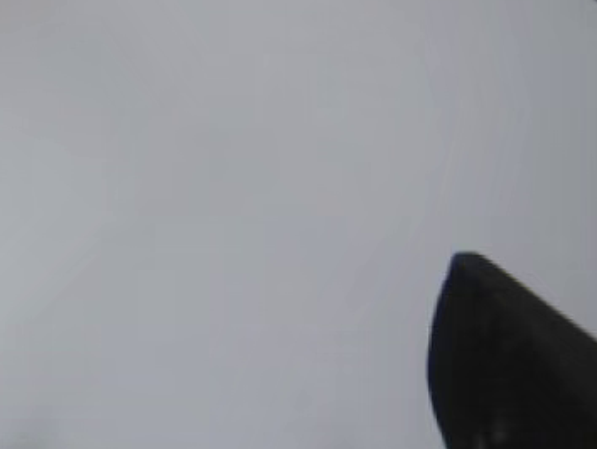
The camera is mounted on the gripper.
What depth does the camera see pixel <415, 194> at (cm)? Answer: 24.2
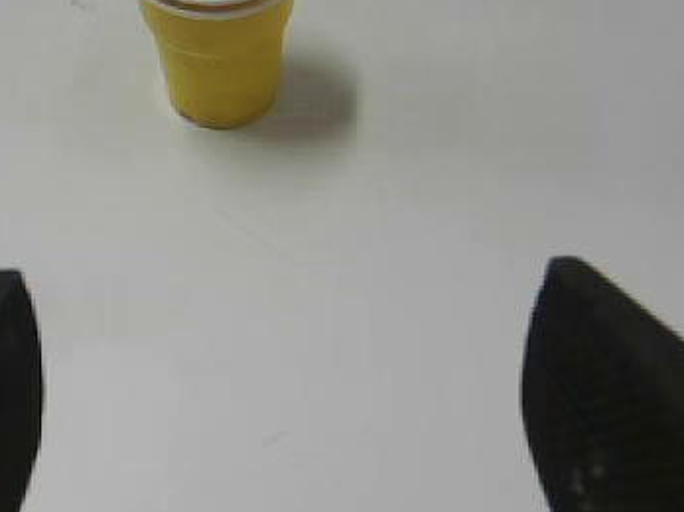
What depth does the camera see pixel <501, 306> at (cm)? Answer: 36.0
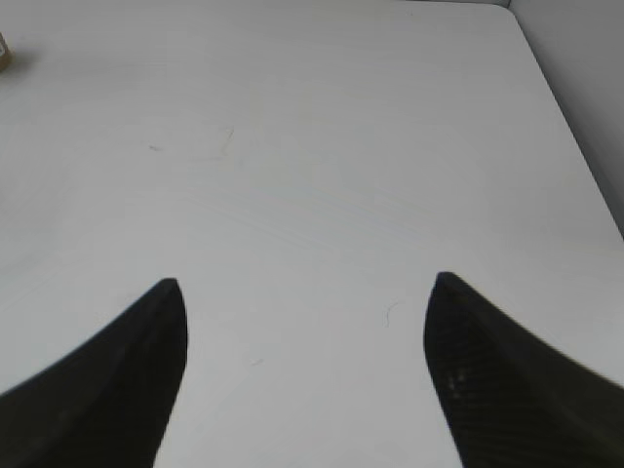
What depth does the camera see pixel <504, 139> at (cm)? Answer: 46.7
